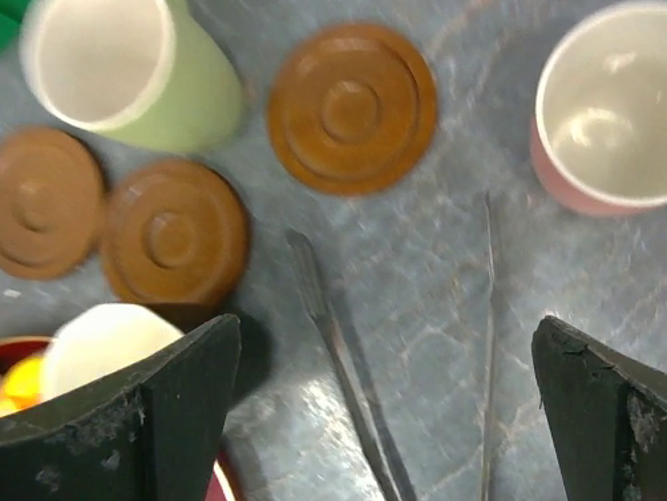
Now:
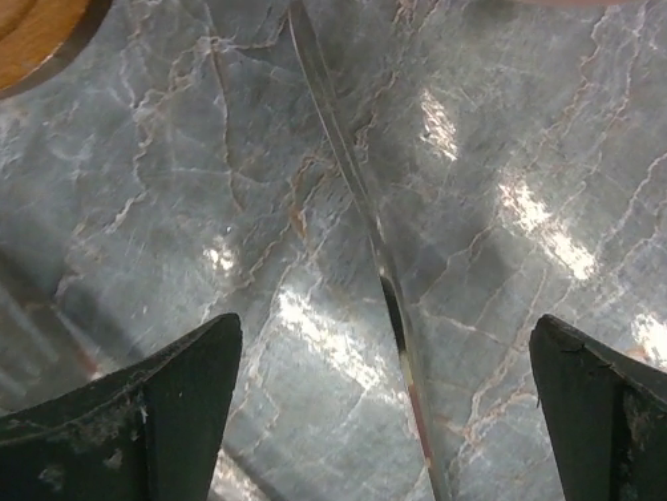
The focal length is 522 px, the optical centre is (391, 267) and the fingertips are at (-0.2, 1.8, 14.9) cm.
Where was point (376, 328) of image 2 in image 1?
[476, 351]
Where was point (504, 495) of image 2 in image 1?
[521, 486]
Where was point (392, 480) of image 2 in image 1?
[458, 450]
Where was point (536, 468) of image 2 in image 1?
[545, 472]
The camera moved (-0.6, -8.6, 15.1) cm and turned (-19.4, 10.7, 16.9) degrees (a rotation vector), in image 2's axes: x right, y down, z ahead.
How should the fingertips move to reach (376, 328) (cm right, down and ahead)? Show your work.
Same point in image 1: (476, 351)
Lens distortion: small
Without the rotation = (476, 351) rotated by (19.4, -10.7, -16.9) degrees = (373, 161)
Shift in y = 161 − 328 = -167 px
Pixels from centre = 161 − 267 = -106 px
Depth = (focal length × move down − pixels from centre × move ahead) ÷ shift = (522 × (-8.6) − (-106) × 15.1) ÷ (-167) = (-4489.2 − (-1600.6)) ÷ (-167) = -2888.6 ÷ (-167) = 17.3 cm
Right of the camera = (x − centre x) × depth ÷ focal length = (376 − 391) × 17.3 ÷ 522 = -0.5 cm
Down from the camera = (y − centre y) × depth ÷ focal length = (328 − 267) × 17.3 ÷ 522 = 2.0 cm
From the fingertips = (right, down, depth) − fingertips = (-0.5, 2.0, 17.3) − (-0.2, 1.8, 14.9) = (-0.3, 0.2, 2.4) cm
Between the fingers? no
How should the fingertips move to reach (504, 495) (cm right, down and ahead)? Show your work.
Same point in image 1: (521, 486)
Lens distortion: small
Without the rotation = (521, 486) rotated by (19.4, -10.7, -16.9) degrees = (444, 268)
Shift in y = 268 − 495 = -227 px
Pixels from centre = 268 − 267 = 1 px
Depth = (focal length × move down − pixels from centre × move ahead) ÷ shift = (522 × (-8.6) − 1 × 15.1) ÷ (-227) = (-4489.2 − 15.1) ÷ (-227) = -4504.3 ÷ (-227) = 19.8 cm
Right of the camera = (x − centre x) × depth ÷ focal length = (504 − 391) × 19.8 ÷ 522 = 4.3 cm
Down from the camera = (y − centre y) × depth ÷ focal length = (495 − 267) × 19.8 ÷ 522 = 8.6 cm
From the fingertips = (right, down, depth) − fingertips = (4.3, 8.6, 19.8) − (-0.2, 1.8, 14.9) = (4.5, 6.8, 4.9) cm
Between the fingers? no
